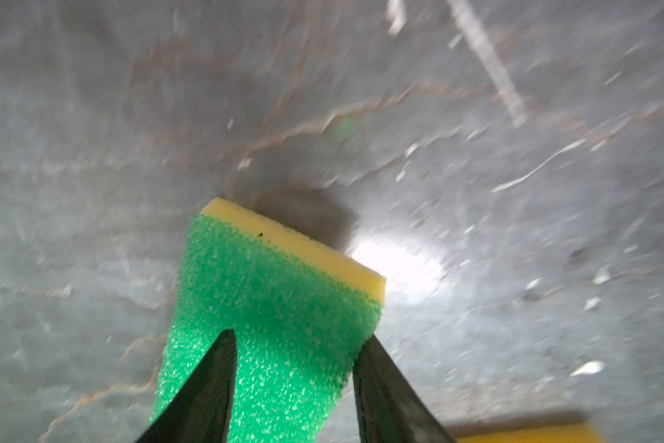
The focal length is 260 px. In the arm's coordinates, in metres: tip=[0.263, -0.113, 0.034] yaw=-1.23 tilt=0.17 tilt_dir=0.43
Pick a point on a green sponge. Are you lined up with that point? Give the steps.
Green sponge: at (268, 281)
Spot straight below the gripper: (292, 348)
Gap right in the image ≈ -0.008 m
Gap up in the image ≈ 0.028 m
Image right, in the arm's axes = (cos(yaw), sin(yaw)) = (cos(-1.23), sin(-1.23)) = (0.334, -0.942)
Image up, in the arm's axes = (-sin(yaw), cos(yaw)) = (0.942, 0.334)
Move = gap right × image right + gap up × image up = -0.008 × (0.334, -0.942) + 0.028 × (0.942, 0.334) = (0.024, 0.017) m
Goal = tip + move = (0.263, -0.113) + (0.024, 0.017) = (0.287, -0.096) m
Length of the move = √(0.024² + 0.017²) = 0.029 m
Lined up (within 0.02 m)? 0.029 ≥ 0.02, so no
